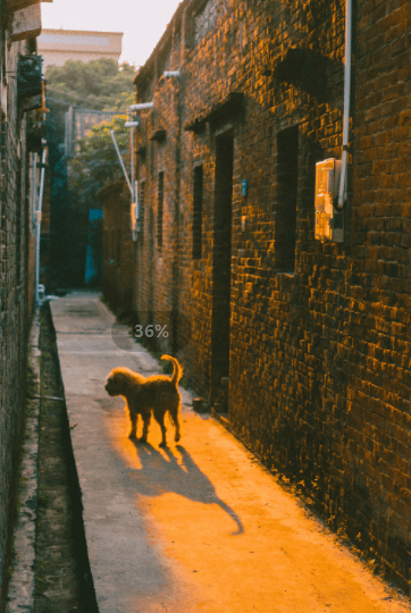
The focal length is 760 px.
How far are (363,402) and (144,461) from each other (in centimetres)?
308

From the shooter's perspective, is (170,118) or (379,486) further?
(170,118)

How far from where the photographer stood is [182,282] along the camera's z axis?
39.7ft

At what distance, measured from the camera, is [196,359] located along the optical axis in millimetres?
10755

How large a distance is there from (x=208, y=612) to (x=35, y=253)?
19.2 m

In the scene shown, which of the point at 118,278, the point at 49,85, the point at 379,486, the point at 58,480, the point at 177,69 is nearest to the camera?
the point at 379,486

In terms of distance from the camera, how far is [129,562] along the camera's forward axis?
4.97 metres

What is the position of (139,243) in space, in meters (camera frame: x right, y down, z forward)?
(-1.57, -1.49, 18.11)

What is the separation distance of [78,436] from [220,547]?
10.9ft

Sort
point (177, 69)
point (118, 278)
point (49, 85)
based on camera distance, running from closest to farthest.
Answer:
point (177, 69) < point (118, 278) < point (49, 85)

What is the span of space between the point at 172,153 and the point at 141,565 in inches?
370

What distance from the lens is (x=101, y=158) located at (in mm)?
28841

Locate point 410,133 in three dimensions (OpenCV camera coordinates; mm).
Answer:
(1173, -990, 4359)

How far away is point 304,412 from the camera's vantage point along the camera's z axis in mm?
6232

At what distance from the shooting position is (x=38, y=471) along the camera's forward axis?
752cm

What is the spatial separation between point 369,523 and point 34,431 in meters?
5.02

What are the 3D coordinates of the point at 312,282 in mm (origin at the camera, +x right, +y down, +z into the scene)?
(853, -194, 6036)

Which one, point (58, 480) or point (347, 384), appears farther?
point (58, 480)

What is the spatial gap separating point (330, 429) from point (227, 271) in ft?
14.6

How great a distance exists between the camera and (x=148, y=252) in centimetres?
1650

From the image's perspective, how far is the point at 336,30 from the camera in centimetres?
555

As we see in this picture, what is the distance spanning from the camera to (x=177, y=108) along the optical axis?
41.6 feet

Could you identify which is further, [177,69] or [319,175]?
[177,69]
